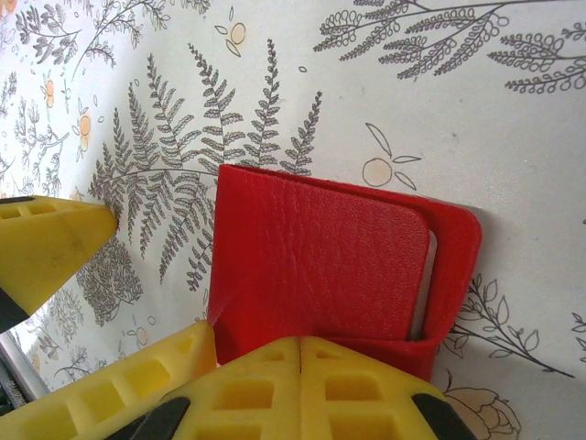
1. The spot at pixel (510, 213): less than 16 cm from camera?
yep
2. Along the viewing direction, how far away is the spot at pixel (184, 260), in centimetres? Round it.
15 cm
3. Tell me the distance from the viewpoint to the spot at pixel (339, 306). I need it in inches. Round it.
4 in
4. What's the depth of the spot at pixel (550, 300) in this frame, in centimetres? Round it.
7 cm
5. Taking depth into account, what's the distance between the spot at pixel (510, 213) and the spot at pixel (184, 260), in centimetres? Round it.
12 cm
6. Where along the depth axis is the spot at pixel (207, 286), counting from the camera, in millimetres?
143 mm
